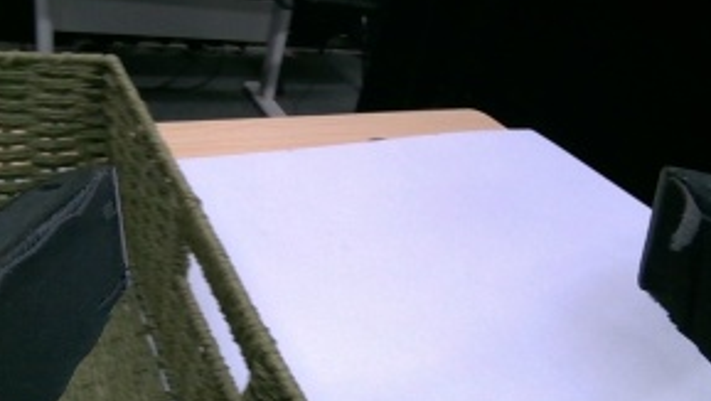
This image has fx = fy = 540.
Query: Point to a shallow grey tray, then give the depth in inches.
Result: I can't find the shallow grey tray in this picture.
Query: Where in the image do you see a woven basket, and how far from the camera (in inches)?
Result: (11,129), 12.6 in
